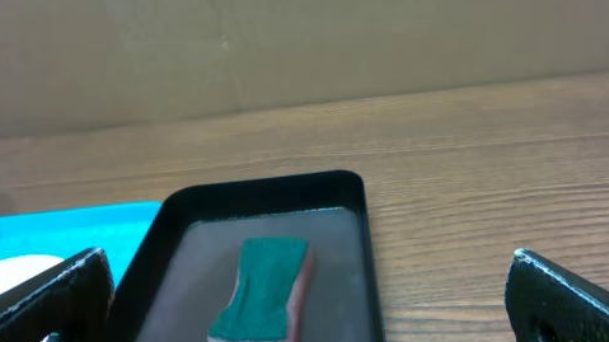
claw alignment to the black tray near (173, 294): left by 109 millimeters, down by 197 millimeters
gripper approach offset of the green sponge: 115 millimeters
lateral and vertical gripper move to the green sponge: left by 36 millimeters, down by 159 millimeters
